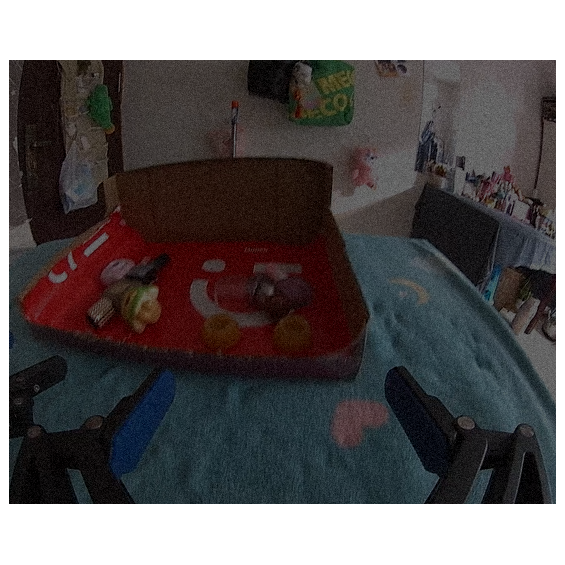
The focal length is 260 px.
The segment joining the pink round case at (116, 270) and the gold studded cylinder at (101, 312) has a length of 82 mm.
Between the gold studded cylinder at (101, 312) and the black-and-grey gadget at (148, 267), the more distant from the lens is the black-and-grey gadget.
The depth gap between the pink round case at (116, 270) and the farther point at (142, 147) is 897 mm.
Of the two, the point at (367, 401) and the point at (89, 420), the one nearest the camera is the point at (89, 420).
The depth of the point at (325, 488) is 121 mm.
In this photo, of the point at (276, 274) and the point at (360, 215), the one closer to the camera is the point at (276, 274).
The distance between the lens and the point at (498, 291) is 1230 mm.
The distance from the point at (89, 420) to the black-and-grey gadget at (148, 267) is 271 mm.
